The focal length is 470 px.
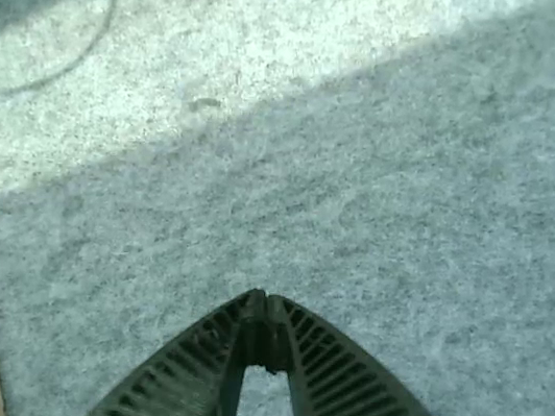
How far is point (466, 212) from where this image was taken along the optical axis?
16.1cm

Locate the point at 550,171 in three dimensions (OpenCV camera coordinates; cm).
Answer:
(9.5, -1.3, 16.1)

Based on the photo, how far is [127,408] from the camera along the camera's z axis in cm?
8.5

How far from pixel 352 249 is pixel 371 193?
0.072 ft

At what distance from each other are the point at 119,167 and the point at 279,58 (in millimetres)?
76

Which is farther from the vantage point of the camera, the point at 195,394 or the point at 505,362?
the point at 505,362

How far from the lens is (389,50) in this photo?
0.183 metres

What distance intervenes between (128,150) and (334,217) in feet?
0.278

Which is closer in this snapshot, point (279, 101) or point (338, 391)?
point (338, 391)

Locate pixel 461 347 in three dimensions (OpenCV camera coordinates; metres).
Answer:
(0.060, 0.045, 0.150)

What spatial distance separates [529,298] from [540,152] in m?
0.052

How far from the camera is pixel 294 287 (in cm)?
16.3

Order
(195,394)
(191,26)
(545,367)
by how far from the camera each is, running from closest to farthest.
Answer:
(195,394)
(545,367)
(191,26)

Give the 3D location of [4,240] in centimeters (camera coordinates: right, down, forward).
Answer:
(-10.4, 1.2, 18.5)

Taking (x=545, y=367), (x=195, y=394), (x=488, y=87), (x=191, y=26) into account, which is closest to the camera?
(x=195, y=394)

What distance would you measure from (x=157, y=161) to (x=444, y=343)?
0.404 ft

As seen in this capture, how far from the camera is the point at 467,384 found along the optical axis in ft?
0.481

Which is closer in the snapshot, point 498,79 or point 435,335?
point 435,335

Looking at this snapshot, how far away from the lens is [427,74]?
178 mm

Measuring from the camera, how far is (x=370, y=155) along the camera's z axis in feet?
0.565

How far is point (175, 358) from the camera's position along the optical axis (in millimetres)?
99

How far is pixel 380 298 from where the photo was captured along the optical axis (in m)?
0.158

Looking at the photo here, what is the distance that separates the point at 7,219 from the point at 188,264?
76 millimetres
